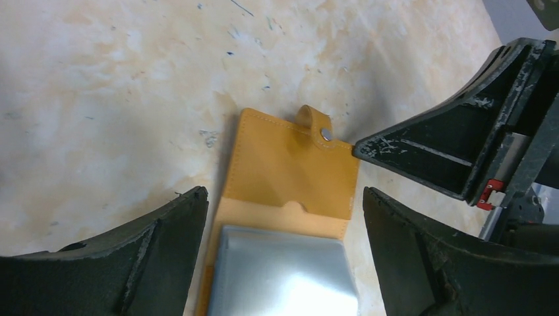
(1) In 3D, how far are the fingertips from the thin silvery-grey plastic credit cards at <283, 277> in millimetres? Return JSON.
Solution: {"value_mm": 53}
